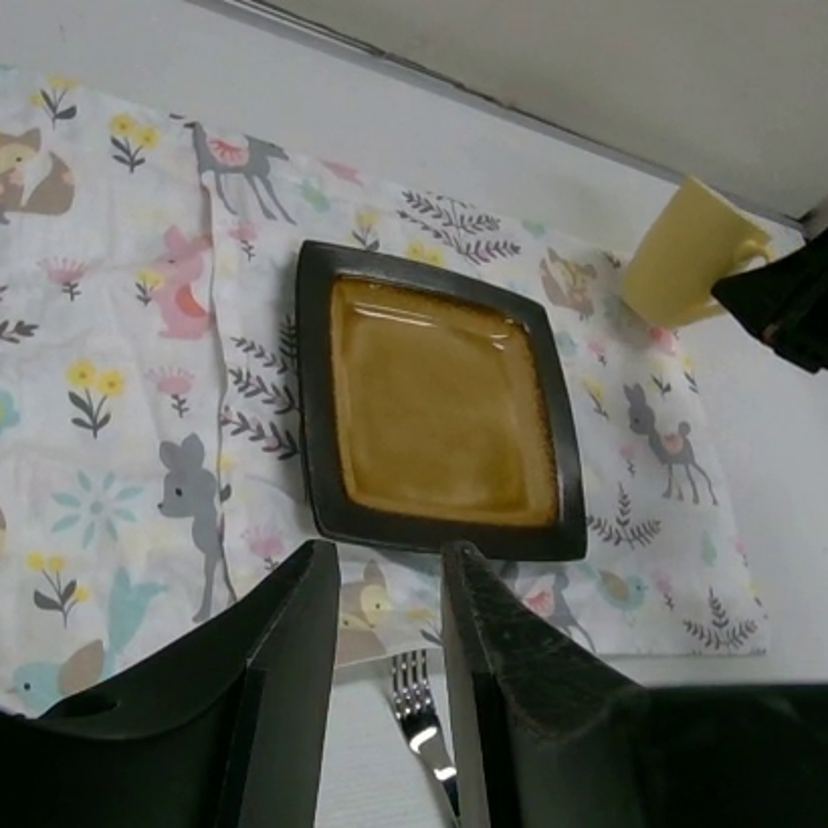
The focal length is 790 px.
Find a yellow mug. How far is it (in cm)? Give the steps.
Position in the image: (703, 239)
Edges: (648, 319), (736, 209)
Apparent size = √((736 - 648)² + (319 - 209)²) = 141 px
Actual size ≈ 10.0 cm
Depth = focal length · actual size / apparent size = 790 · 10.0 / 141 = 56.0 cm
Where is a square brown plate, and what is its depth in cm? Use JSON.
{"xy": [439, 431], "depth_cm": 49.7}
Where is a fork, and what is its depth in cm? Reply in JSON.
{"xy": [412, 693], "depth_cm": 42.3}
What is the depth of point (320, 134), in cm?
55.2
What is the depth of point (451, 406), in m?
0.510
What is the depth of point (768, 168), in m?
0.868
